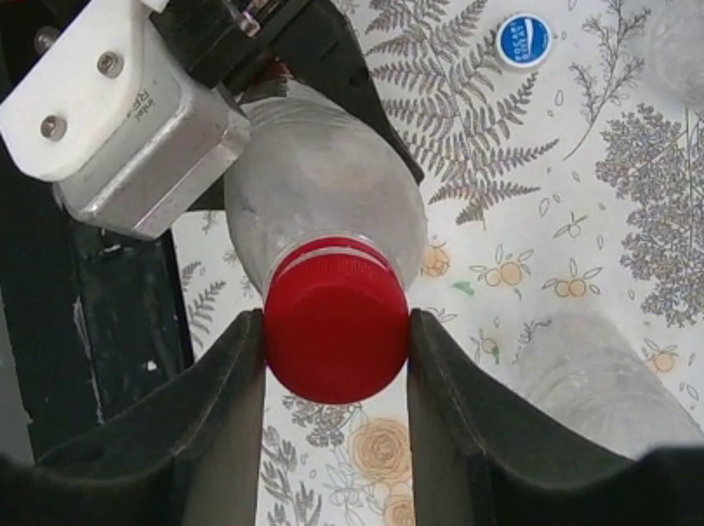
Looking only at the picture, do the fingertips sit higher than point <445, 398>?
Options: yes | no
yes
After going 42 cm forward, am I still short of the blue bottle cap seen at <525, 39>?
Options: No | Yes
No
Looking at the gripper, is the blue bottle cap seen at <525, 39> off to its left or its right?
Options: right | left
right
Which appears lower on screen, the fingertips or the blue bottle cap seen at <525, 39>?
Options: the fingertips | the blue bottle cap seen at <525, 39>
the fingertips
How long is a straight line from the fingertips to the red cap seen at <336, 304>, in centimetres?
1.2 cm.
